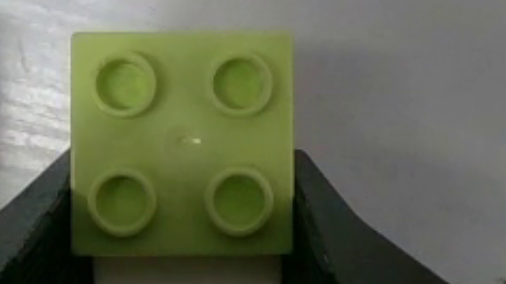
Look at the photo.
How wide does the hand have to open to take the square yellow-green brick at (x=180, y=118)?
31 millimeters.
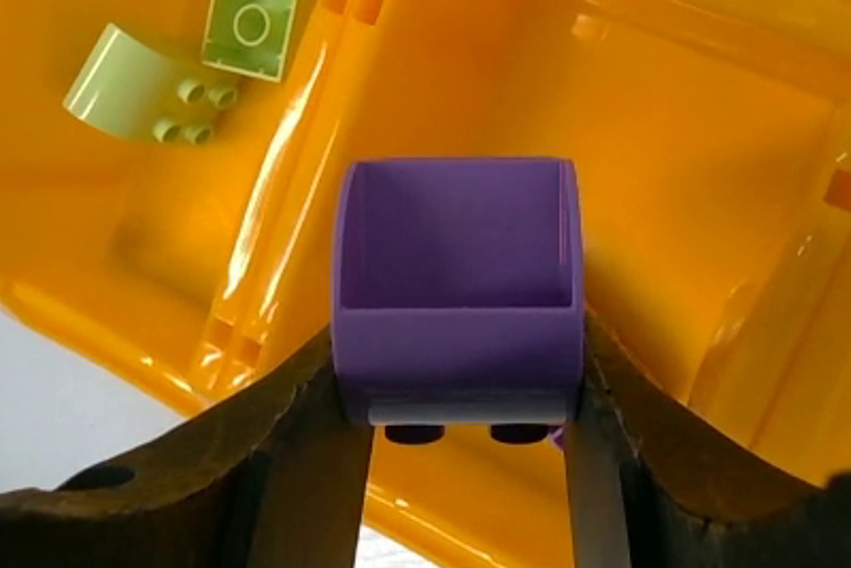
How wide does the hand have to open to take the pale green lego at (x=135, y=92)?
28 millimeters.
